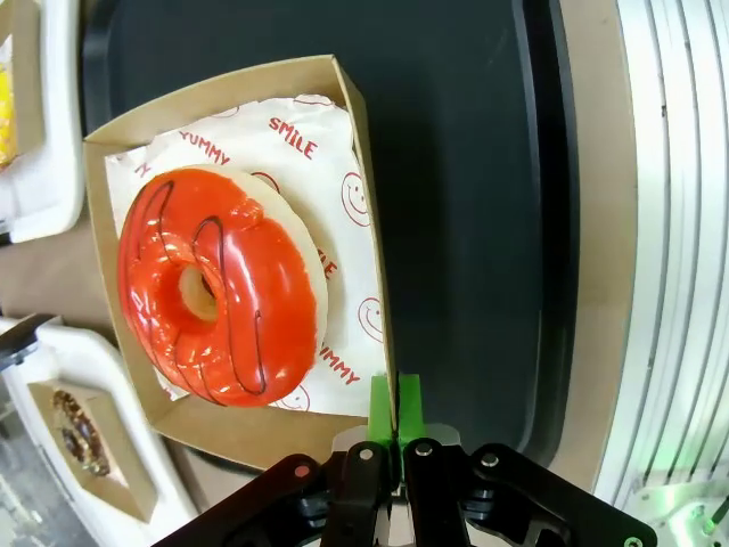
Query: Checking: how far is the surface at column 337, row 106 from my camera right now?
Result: About 0.123 m
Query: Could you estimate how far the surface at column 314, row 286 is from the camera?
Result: About 0.128 m
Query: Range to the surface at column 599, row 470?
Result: About 0.206 m
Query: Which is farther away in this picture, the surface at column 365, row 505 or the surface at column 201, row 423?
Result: The surface at column 201, row 423
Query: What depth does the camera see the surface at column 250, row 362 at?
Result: About 0.128 m
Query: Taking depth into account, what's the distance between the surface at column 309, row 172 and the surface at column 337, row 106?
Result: About 0.024 m
